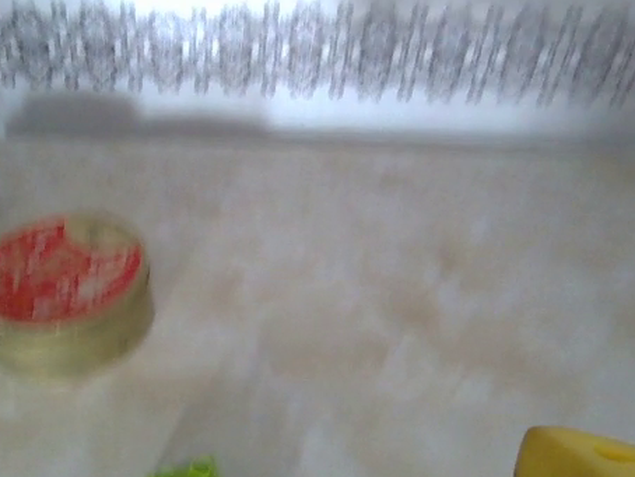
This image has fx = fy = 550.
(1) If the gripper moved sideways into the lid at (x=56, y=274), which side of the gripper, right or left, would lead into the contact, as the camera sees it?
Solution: left
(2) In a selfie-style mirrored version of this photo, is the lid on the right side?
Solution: yes
